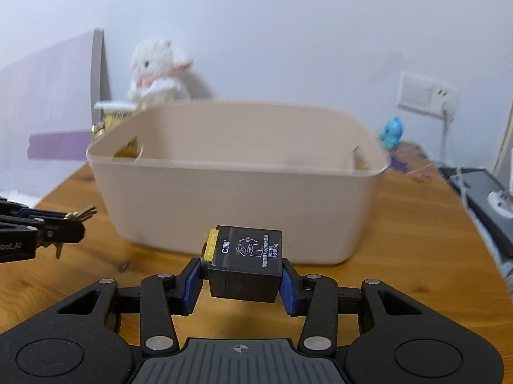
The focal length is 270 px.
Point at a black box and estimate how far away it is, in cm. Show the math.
Location: (244, 258)
Endpoints: (205, 260), (281, 267)
Apparent size = √((281 − 205)² + (267 − 260)²) = 76 px
True size ≈ 3.6 cm
Distance = focal length × true size ÷ apparent size = 270 × 3.6 ÷ 76 = 12.8 cm
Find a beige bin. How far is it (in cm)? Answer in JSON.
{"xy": [300, 171], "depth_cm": 18.6}
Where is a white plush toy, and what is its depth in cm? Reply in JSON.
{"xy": [155, 61], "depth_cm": 49.6}
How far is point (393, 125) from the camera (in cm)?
49.8
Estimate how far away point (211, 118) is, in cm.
37.2
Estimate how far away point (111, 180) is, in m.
0.22
